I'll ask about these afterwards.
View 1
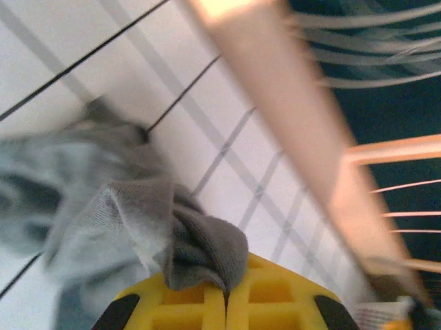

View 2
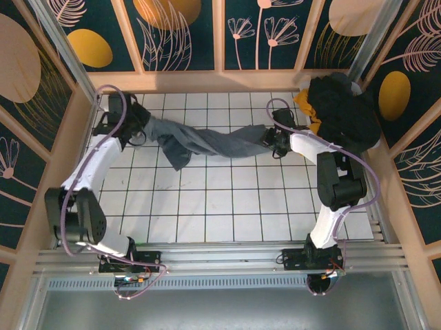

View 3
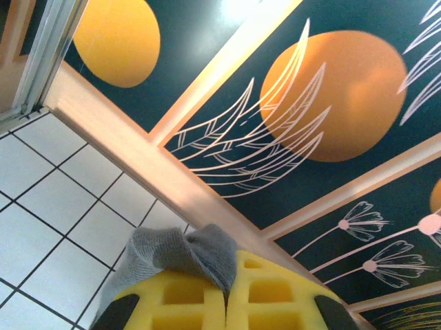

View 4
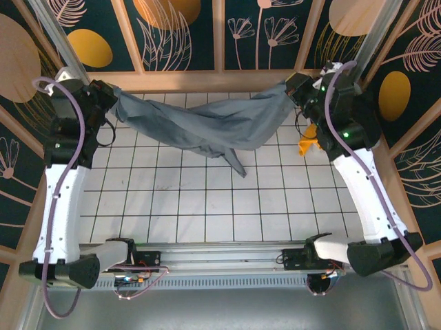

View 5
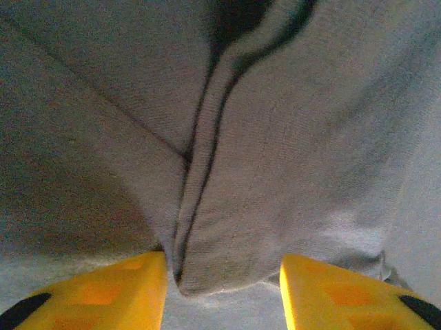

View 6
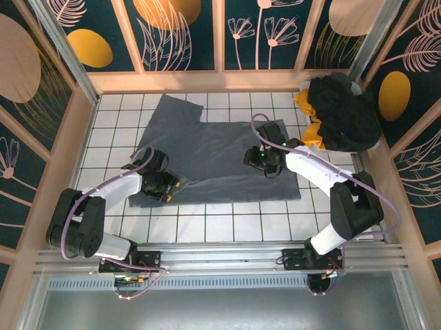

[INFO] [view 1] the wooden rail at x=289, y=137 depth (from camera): 48.8 centimetres
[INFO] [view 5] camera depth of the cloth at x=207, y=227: 9.6 centimetres
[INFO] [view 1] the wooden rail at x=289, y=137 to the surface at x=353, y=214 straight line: 23.2 centimetres
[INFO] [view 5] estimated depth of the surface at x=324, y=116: 8.7 centimetres
